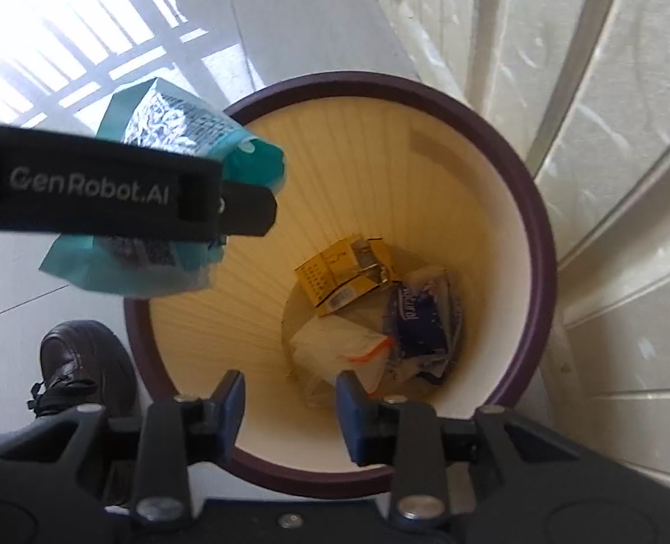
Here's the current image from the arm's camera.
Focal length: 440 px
Query: Next, the distance between the point at x=635, y=21 and the point at x=602, y=233. I need it in centimetres. Tell me briefly.
Result: About 11.8 cm apart.
Query: does the point at x=242, y=42 exceed 30 cm in distance from the camera
True or false?
Result: true
Query: What's the straight distance from the point at x=515, y=341 over to the point at x=352, y=272? I need it in centimetres. Tell me briefly.
Result: I'd say 26.3 cm.
Query: How far do you reckon the point at x=247, y=203 is from the point at x=242, y=42? I need it in centimetres. Tell me briefly.
Result: They're about 62.2 cm apart.
Query: I'd like the distance from the camera to the point at x=515, y=341. I need it in centimetres. Tell me briefly.
Result: Maybe 21.7 cm.
